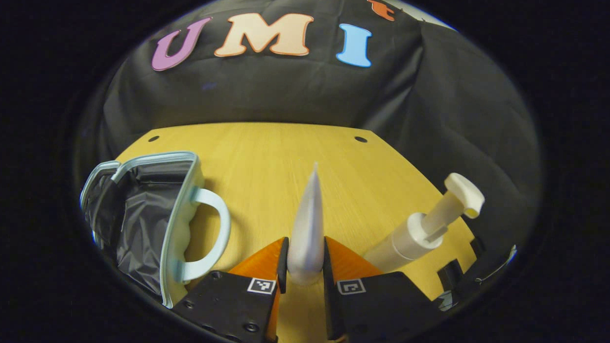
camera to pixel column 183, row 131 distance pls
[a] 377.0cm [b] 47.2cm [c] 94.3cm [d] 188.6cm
b

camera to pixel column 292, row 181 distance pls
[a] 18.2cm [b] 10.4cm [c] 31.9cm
c

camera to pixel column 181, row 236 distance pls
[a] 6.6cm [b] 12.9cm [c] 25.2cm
b

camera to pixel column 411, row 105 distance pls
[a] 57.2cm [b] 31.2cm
a

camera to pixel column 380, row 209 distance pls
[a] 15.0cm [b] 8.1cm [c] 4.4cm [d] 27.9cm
d

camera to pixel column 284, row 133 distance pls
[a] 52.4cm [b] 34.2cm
a

